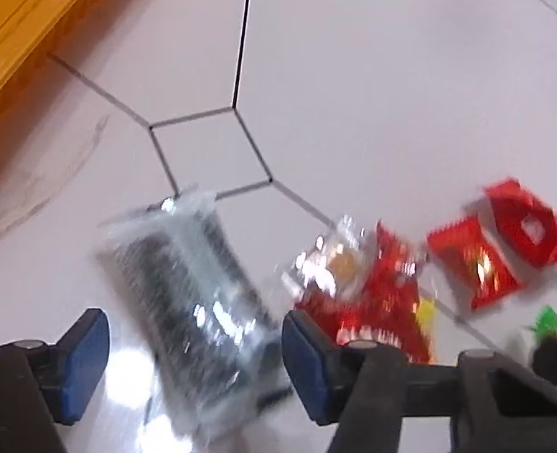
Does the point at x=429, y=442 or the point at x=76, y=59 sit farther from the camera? the point at x=76, y=59
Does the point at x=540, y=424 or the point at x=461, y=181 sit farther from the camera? the point at x=461, y=181
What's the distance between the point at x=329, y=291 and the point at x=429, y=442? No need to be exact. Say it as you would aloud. eight centimetres
